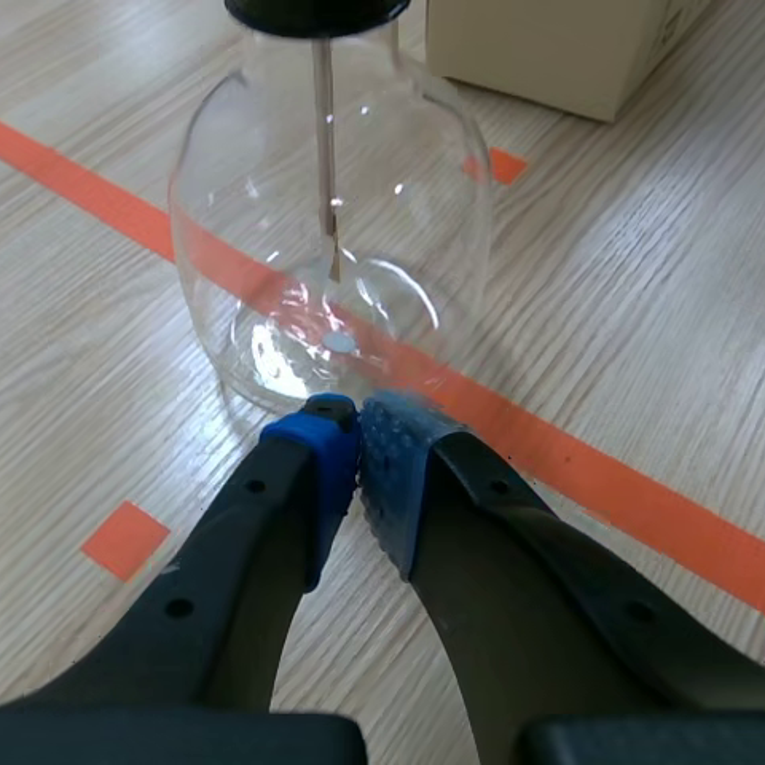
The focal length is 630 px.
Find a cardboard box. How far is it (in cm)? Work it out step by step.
Pixel: (576, 56)
Opposite edges: (427, 60), (659, 60)
Apparent size = 659 − 427 = 232 px
True size ≈ 10.3 cm
Depth = focal length × true size / apparent size = 630 × 10.3 / 232 = 28.0 cm
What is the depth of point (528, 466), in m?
0.19
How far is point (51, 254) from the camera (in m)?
0.26
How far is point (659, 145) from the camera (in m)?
0.27
